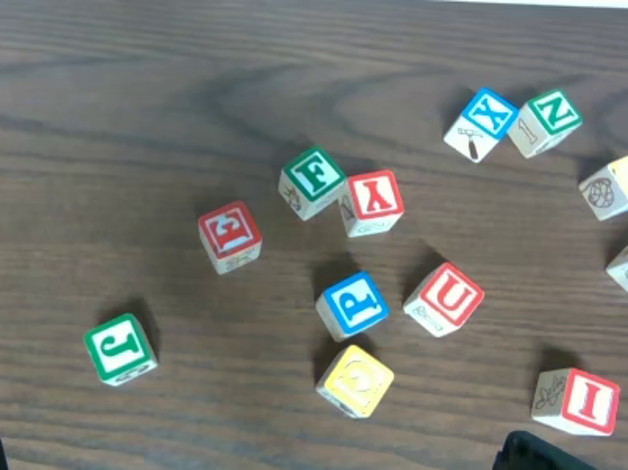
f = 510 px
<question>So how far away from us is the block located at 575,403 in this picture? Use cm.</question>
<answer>I'd say 28.5 centimeters.</answer>
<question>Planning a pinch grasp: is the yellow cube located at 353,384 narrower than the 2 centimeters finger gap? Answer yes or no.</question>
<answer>No</answer>
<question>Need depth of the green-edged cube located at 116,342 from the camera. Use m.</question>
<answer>Its depth is about 0.284 meters.</answer>
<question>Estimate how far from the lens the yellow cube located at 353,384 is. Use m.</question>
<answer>That's 0.283 meters.</answer>
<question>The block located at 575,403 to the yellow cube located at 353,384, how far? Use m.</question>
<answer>0.127 meters</answer>
